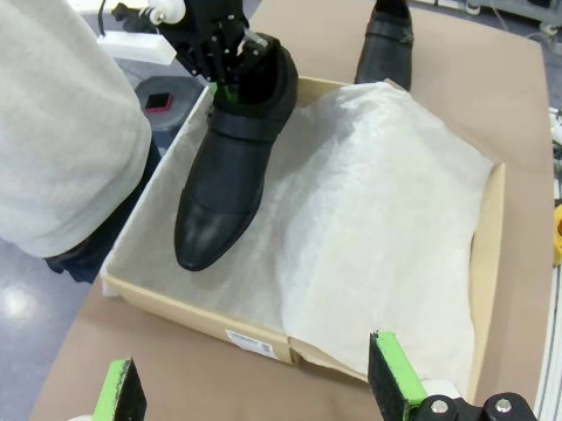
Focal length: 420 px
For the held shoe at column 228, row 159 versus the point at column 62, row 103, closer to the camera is the held shoe at column 228, row 159.
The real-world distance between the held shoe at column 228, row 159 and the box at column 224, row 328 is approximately 16.8 cm.
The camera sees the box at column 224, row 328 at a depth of 40.2 cm.
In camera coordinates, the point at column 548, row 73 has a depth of 184.3 cm.
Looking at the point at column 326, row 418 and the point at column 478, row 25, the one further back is the point at column 478, row 25.
